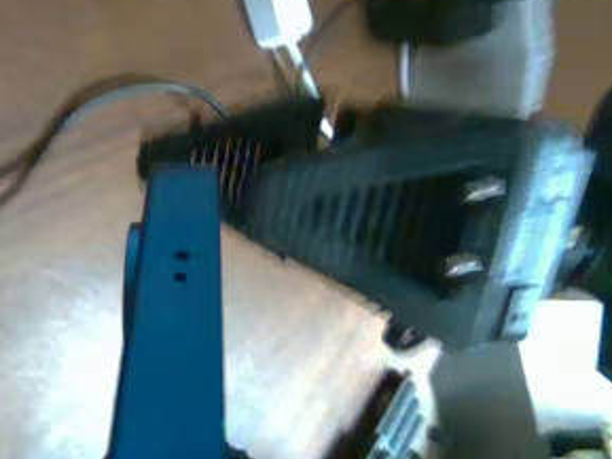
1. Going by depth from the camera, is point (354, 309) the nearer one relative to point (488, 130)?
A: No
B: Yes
A
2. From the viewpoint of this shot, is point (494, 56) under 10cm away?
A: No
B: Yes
A
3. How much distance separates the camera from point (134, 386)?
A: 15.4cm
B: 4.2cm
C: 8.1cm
C
